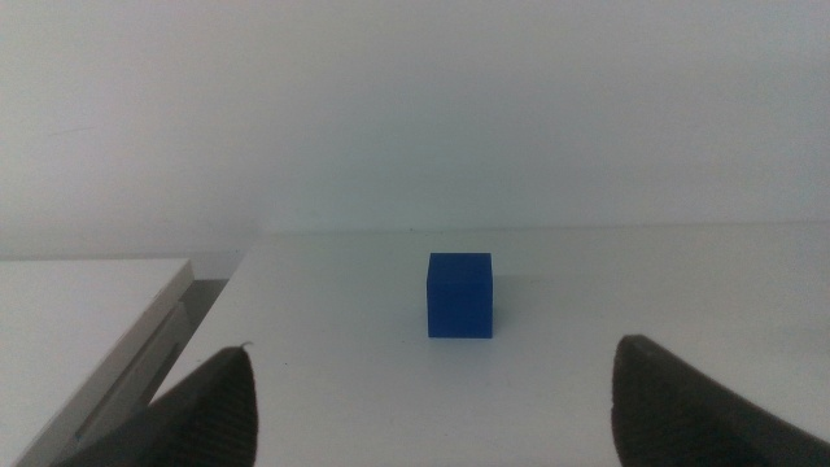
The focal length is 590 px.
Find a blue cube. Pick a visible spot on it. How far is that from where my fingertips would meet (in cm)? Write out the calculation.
Where the fingertips would meet: pixel (434, 386), depth ≈ 11.9 cm
Blue cube: pixel (462, 295), depth ≈ 43.6 cm
Ahead = object depth − fingertip depth = 43.6 − 11.9 = 31.7 cm
Right of the fingertips ≈ 3.2 cm
Down from the fingertips ≈ 1.4 cm
Distance = √(ahead² + right² + down²) = √(31.7² + 3.2² + 1.4²) = 31.9 cm
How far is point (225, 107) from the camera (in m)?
0.585
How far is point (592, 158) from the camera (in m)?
0.594
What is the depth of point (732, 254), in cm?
55.9
